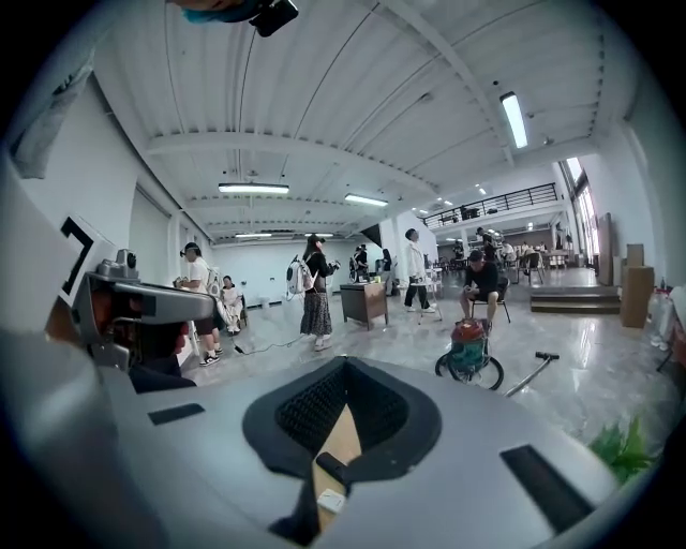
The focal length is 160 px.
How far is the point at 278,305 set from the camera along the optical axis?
551.7 centimetres

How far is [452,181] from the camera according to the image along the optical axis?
3.146 meters

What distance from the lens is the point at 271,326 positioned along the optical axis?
332.6 centimetres

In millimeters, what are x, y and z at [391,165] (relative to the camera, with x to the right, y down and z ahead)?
(888, -2117, 2683)

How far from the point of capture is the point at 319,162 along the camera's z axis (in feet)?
7.965

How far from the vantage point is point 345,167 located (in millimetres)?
2683

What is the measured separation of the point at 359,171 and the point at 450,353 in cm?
323.5

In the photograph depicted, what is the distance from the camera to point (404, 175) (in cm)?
292.0

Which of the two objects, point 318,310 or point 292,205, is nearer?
point 318,310

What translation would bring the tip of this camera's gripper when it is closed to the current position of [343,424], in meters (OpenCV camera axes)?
(0.001, 0.497, 0.375)

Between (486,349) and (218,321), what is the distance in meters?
4.816

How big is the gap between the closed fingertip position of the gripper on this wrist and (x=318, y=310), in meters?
1.991

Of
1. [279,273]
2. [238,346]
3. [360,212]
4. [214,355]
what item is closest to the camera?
[214,355]

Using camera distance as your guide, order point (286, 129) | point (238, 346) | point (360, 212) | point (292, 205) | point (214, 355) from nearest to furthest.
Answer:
point (286, 129) < point (214, 355) < point (238, 346) < point (292, 205) < point (360, 212)

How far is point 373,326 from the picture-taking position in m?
2.759

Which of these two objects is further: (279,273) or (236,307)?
(279,273)

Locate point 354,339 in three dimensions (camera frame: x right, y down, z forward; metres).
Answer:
(0.135, 0.935, 2.320)

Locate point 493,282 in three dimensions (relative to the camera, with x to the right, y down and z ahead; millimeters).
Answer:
(1865, 76, 1620)

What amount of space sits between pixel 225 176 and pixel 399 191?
12.636ft

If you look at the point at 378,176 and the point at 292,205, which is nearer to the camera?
the point at 378,176

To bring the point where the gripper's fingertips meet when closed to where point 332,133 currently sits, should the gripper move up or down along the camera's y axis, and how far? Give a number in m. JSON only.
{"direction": "up", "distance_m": 2.027}

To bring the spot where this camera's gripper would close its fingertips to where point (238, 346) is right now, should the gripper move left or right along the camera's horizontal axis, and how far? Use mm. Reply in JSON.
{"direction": "left", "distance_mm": 1763}

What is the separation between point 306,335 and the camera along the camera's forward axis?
2.674m

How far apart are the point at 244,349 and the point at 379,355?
2044 millimetres

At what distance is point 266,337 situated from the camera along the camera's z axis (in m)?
2.704

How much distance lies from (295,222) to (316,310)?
403.8cm

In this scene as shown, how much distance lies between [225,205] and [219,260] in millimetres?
2810
